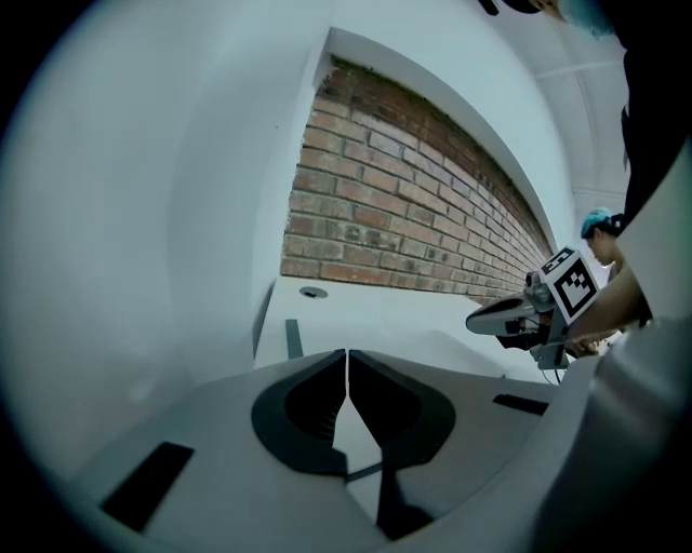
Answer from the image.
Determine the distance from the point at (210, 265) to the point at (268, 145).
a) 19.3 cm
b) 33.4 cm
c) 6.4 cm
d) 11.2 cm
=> a)
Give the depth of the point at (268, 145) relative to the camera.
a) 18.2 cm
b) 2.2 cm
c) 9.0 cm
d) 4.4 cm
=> a)
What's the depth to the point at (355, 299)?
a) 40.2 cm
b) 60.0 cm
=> a)
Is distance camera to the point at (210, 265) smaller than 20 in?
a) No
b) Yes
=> b)
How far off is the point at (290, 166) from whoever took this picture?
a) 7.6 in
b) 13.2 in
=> b)
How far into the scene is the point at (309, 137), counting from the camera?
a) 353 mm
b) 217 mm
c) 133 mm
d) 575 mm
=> a)
